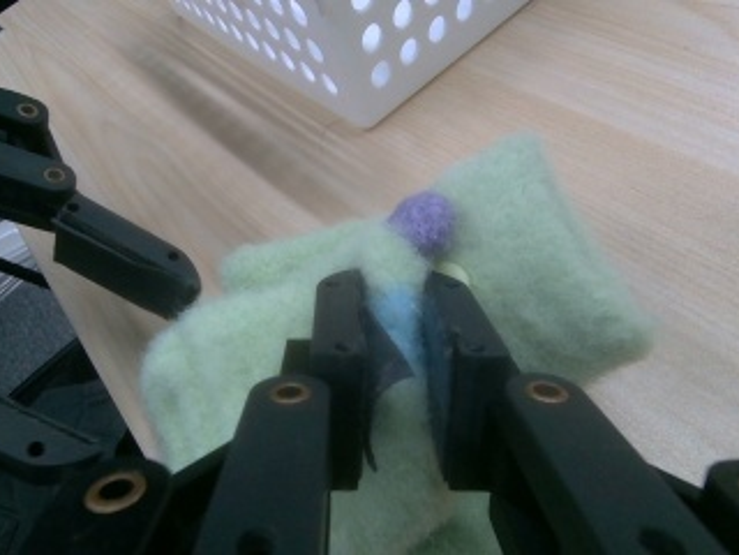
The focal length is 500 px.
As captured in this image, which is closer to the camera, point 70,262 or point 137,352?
point 70,262

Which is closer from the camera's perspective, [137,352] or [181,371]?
[181,371]

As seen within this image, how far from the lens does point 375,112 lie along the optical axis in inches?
7.93

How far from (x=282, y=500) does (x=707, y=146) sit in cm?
17.7

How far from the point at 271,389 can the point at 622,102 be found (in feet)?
0.572

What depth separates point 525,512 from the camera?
0.062 metres

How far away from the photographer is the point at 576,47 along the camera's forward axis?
205 millimetres

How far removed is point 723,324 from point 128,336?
7.51 inches

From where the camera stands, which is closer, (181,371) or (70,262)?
(181,371)

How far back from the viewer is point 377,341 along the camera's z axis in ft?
0.281

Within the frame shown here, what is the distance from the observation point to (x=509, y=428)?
2.57 inches

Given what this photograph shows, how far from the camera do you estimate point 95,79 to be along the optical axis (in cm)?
29.3

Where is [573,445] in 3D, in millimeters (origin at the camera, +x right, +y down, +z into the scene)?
(23, 19, 58)

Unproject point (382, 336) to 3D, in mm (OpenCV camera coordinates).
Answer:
(2, 10, 86)

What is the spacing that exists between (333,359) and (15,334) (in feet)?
4.316

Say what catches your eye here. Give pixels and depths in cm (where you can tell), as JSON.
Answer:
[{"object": "cloth", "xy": [532, 246], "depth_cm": 9.8}, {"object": "pom-pom", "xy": [428, 220]}, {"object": "basket", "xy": [361, 47], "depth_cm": 17.6}]

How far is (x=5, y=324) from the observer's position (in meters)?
1.122

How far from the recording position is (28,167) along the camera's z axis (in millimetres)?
122
